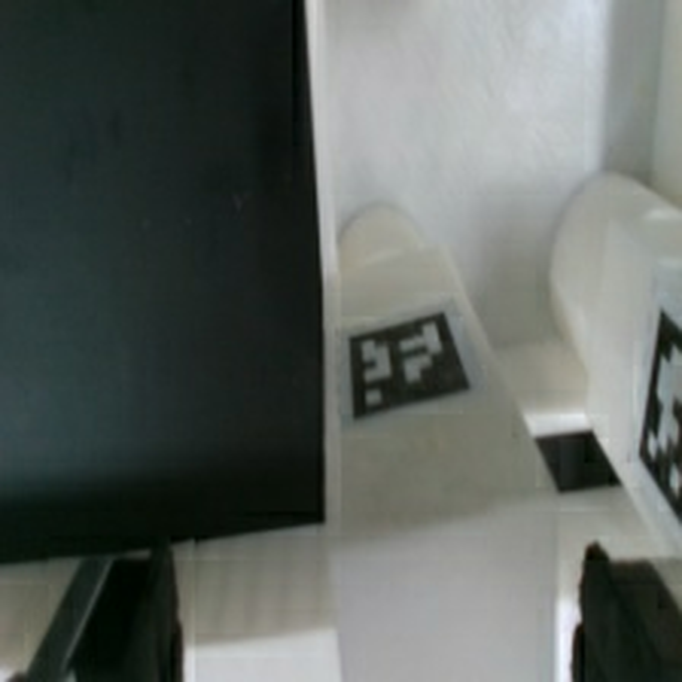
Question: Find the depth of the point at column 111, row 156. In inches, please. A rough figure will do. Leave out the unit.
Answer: 5

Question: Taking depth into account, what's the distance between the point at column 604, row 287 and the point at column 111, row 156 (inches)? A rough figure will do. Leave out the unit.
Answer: 5

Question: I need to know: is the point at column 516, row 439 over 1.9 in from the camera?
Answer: Yes.

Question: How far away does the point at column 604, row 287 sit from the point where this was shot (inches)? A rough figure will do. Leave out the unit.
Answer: 5

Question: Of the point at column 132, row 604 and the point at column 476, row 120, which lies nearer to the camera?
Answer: point at column 132, row 604

